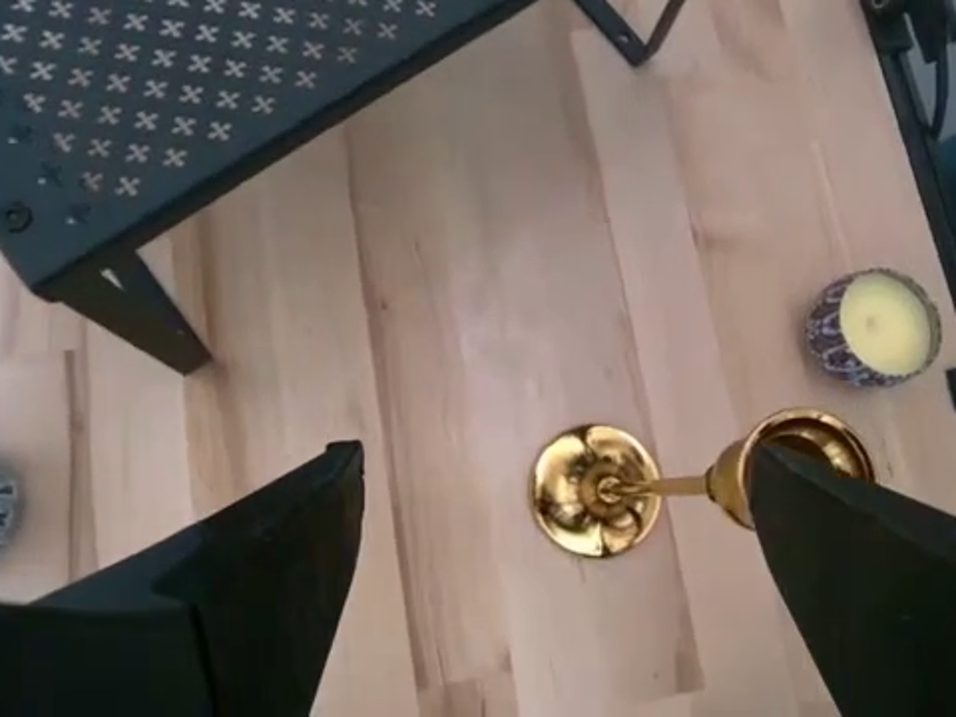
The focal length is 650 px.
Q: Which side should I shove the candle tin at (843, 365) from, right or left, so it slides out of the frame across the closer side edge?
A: left
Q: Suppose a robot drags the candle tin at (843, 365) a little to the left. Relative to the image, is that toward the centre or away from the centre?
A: toward the centre
